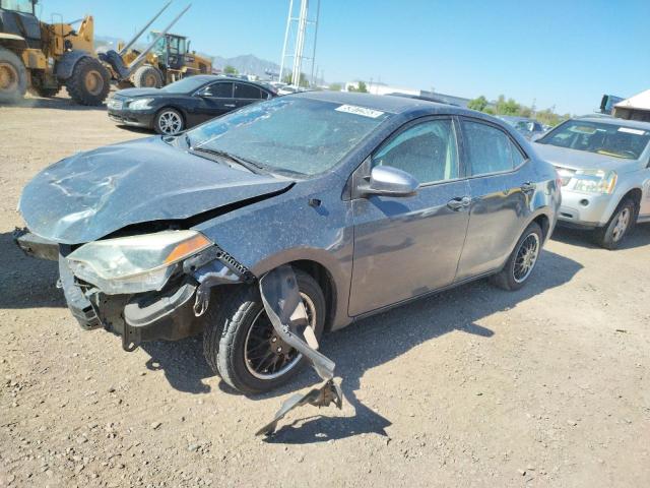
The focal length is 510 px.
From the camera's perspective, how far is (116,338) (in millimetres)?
3336

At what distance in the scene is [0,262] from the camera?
4.09 meters

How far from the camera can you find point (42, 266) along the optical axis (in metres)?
4.08

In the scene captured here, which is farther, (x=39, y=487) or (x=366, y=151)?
(x=366, y=151)

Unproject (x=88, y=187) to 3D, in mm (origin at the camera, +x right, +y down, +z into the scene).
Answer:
(-1368, -327, 2971)

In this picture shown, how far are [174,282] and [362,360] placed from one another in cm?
156

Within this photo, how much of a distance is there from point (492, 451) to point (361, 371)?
0.93 metres

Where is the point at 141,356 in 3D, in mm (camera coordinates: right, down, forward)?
(-1142, 699, 3195)

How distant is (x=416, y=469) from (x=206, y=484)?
3.53 ft

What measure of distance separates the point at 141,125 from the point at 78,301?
10187 mm

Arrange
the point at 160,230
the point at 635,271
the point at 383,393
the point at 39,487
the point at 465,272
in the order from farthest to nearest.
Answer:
1. the point at 635,271
2. the point at 465,272
3. the point at 383,393
4. the point at 160,230
5. the point at 39,487

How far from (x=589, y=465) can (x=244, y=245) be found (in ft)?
7.63

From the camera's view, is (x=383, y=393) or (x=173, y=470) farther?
(x=383, y=393)

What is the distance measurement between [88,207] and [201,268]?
2.69 ft

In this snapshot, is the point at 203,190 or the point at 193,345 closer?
the point at 203,190

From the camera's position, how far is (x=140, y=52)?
22281 millimetres

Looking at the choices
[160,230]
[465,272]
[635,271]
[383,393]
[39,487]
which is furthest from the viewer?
[635,271]

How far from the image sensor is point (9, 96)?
47.9ft

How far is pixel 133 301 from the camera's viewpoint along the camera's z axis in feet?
8.21

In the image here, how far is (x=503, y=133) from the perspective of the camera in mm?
4594

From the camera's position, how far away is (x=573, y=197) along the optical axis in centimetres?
696

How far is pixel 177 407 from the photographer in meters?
2.82

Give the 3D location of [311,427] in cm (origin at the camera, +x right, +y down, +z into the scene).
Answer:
(-8, 102, 285)
